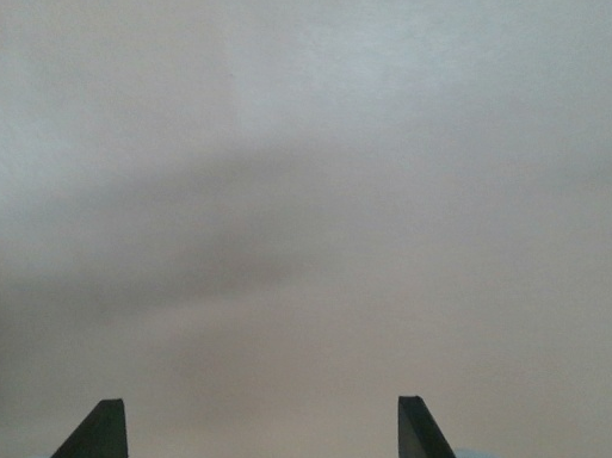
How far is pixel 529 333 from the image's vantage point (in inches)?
21.37

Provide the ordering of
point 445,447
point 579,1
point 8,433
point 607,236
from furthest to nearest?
point 8,433 → point 607,236 → point 579,1 → point 445,447

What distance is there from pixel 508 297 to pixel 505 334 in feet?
0.152

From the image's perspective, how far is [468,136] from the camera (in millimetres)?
488

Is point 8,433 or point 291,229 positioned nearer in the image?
point 291,229

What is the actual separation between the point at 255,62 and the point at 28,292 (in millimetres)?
380

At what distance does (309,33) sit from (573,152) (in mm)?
301

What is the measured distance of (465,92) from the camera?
477mm

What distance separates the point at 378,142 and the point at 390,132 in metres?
0.016

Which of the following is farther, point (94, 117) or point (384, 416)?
point (384, 416)

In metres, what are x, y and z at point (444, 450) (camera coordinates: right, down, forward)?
(0.035, 0.056, 0.116)

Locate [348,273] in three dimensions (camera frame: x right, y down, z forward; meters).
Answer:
(0.048, 0.051, 0.528)

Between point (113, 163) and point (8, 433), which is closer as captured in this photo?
point (113, 163)

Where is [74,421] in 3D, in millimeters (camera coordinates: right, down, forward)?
(-295, 245, 571)

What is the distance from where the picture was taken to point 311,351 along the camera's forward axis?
0.550 m

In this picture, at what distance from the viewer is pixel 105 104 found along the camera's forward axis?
1.584 feet

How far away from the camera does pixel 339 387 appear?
0.560 metres

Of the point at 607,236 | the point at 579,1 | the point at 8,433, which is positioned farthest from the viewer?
the point at 8,433

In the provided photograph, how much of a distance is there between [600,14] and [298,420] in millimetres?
547

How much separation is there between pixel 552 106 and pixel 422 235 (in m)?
0.185

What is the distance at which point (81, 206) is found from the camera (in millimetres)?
512

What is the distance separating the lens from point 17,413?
1.872 feet

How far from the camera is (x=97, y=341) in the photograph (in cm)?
54.9
